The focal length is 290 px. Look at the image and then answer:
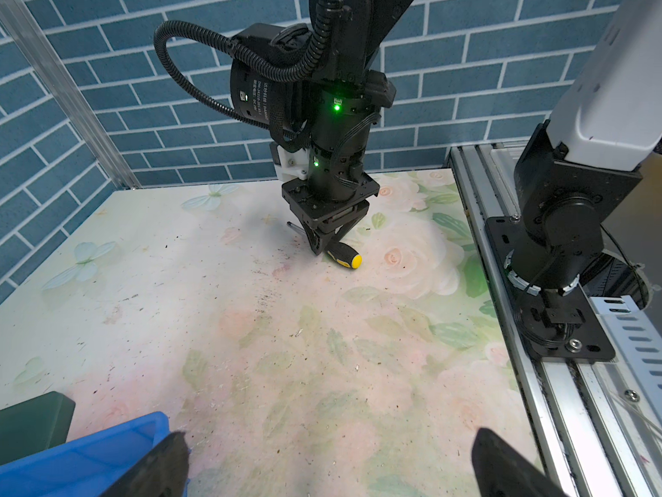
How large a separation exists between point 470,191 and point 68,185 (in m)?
0.761

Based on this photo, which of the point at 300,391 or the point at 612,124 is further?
the point at 300,391

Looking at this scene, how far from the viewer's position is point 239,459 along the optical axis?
0.820 ft

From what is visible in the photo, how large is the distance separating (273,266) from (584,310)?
364 millimetres

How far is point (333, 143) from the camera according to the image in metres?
0.271

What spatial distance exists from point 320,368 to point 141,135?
0.600 meters

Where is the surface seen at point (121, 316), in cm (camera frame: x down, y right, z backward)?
(8.6, -28.2, -38.3)

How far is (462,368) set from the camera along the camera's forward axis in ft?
0.918

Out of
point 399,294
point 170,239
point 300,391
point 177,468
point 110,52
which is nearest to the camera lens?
point 177,468

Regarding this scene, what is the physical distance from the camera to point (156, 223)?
523mm

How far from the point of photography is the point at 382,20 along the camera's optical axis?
7.88 inches

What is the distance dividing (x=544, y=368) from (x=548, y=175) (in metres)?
0.167

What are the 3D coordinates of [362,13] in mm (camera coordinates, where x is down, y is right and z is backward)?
(-138, 20, -190)

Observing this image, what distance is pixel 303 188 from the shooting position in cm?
33.3

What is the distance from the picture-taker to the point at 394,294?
1.153ft

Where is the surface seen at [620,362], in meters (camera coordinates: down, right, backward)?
(0.100, 0.272, -0.265)

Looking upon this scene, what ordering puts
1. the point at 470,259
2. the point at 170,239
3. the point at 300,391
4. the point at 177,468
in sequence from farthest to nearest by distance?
the point at 170,239, the point at 470,259, the point at 300,391, the point at 177,468

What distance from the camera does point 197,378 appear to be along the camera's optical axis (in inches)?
12.16

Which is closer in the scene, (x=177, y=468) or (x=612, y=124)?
(x=177, y=468)

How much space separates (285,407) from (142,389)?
0.542ft

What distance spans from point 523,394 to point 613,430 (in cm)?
6.4

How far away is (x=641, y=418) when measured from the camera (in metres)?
0.233

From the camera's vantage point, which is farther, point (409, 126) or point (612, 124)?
point (409, 126)
